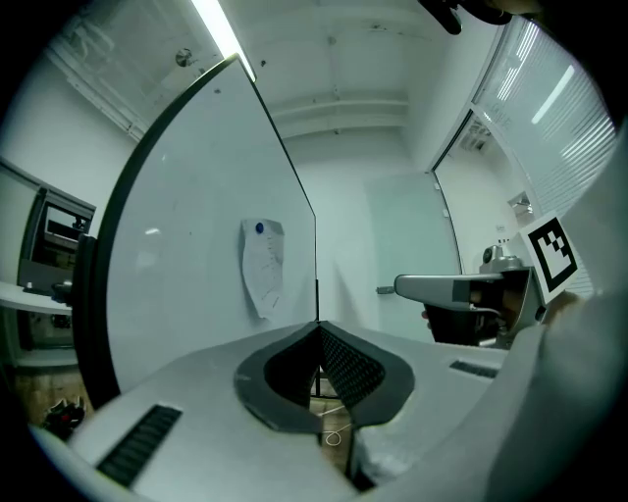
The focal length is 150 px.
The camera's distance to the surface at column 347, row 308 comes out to 1540 millimeters.
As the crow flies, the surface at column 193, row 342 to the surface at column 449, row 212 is 2160 millimeters.
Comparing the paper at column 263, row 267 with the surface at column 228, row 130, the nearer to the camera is the surface at column 228, row 130.
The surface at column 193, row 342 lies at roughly 170 millimeters from the camera.
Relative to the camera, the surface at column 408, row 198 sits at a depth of 1568 millimeters.
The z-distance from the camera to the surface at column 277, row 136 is 530 millimeters.
